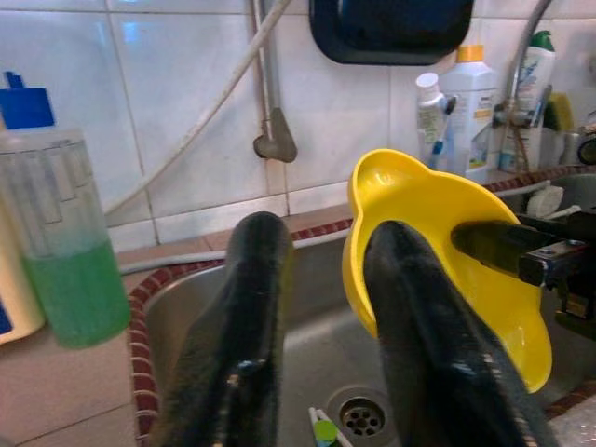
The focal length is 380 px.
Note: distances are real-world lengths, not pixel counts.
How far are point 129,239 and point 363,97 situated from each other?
1.305 ft

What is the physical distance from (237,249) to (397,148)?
1.959ft

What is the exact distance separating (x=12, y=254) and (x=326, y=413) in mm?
339

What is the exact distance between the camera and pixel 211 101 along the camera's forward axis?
475 mm

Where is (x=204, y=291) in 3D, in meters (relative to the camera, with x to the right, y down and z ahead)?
(-0.113, 0.077, 0.438)

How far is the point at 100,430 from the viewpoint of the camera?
23.2 cm

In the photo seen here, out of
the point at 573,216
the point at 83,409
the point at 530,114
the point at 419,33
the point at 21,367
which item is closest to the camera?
the point at 573,216

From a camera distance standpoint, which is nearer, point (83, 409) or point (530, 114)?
point (83, 409)

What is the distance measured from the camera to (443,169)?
1.786ft

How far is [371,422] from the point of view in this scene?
0.41 m

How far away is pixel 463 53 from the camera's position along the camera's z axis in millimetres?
591

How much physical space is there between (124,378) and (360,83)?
49.8 centimetres

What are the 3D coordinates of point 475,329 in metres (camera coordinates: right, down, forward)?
(0.030, 0.018, 0.064)

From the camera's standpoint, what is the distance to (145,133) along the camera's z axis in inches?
17.69

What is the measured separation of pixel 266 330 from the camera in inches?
2.48

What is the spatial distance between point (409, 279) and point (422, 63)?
2.052ft

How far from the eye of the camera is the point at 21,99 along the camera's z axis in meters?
0.25

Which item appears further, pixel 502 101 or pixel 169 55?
pixel 502 101

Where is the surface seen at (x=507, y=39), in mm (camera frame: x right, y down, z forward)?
(365, -329, 654)

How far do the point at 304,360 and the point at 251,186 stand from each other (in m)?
0.25

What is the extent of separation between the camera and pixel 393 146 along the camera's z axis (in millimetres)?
634

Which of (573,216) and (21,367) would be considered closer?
(573,216)

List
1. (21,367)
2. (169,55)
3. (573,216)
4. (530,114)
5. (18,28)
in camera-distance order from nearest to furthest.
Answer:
(573,216) < (21,367) < (18,28) < (169,55) < (530,114)
